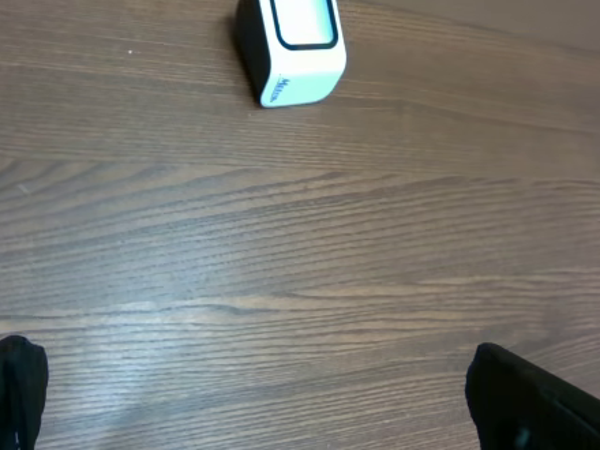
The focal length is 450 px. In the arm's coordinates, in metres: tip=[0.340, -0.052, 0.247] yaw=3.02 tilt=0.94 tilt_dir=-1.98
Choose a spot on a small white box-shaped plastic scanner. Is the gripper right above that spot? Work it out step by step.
Small white box-shaped plastic scanner: pixel (288, 26)
Spot straight below the gripper: (117, 390)
Gap right in the picture ≈ 0.105 m
Gap up in the picture ≈ 0.314 m
Picture right, in the arm's axes = (cos(yaw), sin(yaw)) = (cos(3.02), sin(3.02)) = (-0.993, 0.121)
Picture up, in the arm's axes = (-sin(yaw), cos(yaw)) = (-0.121, -0.993)
Move = gap right × picture right + gap up × picture up = 0.105 × (-0.993, 0.121) + 0.314 × (-0.121, -0.993) = (-0.142, -0.299) m
Target = tip + move = (0.340, -0.052) + (-0.142, -0.299) = (0.198, -0.351) m
Length of the move = √((-0.142)² + (-0.299)²) = 0.331 m
Lined up (within 0.02 m)? 0.331 ≥ 0.02, so no
